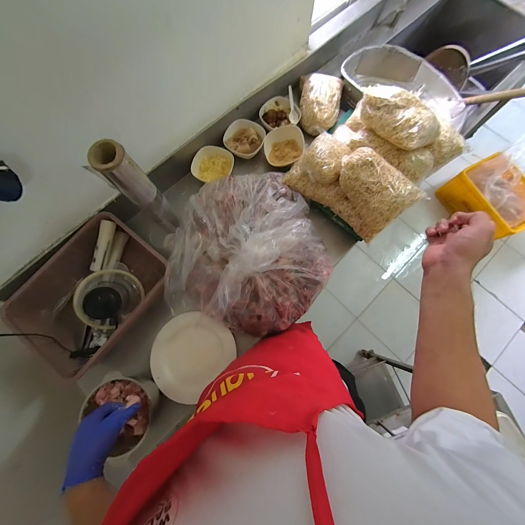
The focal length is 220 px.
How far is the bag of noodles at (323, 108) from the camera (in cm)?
81.2
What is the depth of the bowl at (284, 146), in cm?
78.7
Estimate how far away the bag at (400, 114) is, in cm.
60.5
